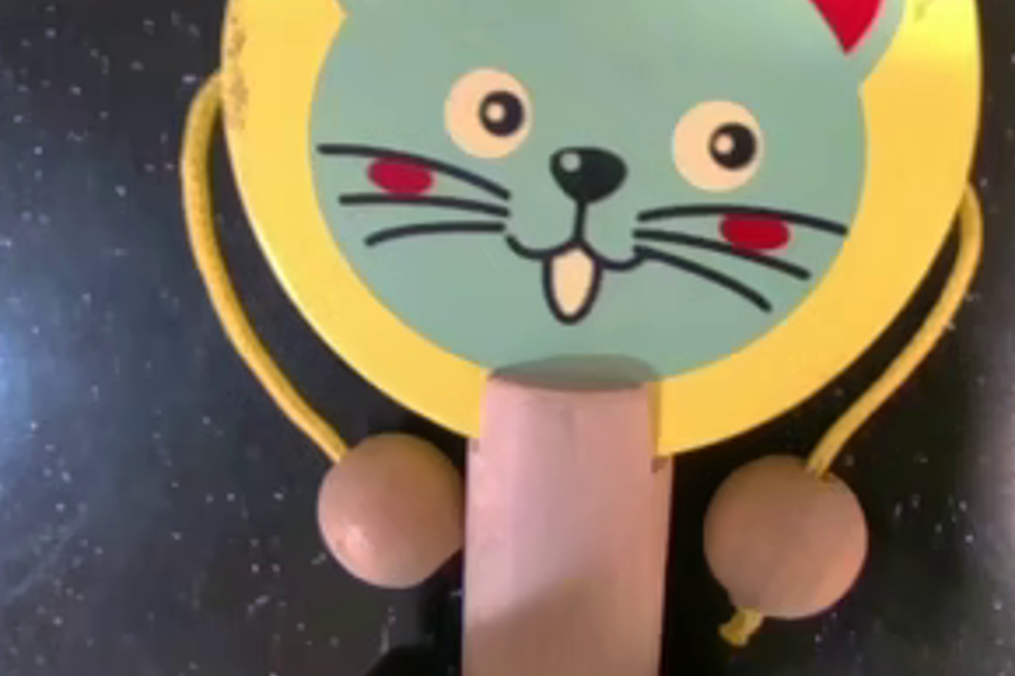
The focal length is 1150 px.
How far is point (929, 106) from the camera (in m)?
0.072
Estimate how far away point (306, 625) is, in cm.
10.1
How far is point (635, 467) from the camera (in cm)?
7.8
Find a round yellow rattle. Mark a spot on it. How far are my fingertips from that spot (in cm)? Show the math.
Where the fingertips would meet: pixel (561, 675), depth ≈ 9.9 cm
Round yellow rattle: pixel (589, 96), depth ≈ 7.3 cm
Forward = object depth - fingertip depth = 7.3 - 9.9 = -2.6 cm
Right of the fingertips ≈ 0.2 cm
Down from the fingertips ≈ -4.5 cm
Total distance = √(forward² + right² + down²) = √((-2.6)² + 0.2² + (-4.5)²) = 5.2 cm
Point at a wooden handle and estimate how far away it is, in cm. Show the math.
Pixel: (568, 471)
Opposite edges: (464, 659), (656, 670)
Size in the image = √((656 - 464)² + (670 - 659)²) = 192 px
Actual size ≈ 1.4 cm
Depth = focal length · actual size / size in the image = 1150 · 1.4 / 192 = 8.4 cm
